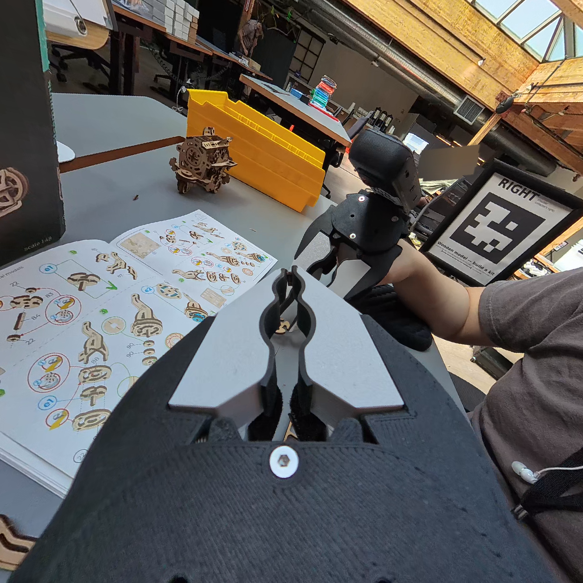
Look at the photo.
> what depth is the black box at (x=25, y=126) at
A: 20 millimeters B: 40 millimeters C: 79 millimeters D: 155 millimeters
D
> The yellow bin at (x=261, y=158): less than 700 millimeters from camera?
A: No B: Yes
B
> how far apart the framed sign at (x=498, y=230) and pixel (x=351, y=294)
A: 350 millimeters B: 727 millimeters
B
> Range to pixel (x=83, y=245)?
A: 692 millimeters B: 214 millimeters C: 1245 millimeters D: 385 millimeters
B
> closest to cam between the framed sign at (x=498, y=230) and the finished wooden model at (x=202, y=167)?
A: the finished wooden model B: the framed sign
A
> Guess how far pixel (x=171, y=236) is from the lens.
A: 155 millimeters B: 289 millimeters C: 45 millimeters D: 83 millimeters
B
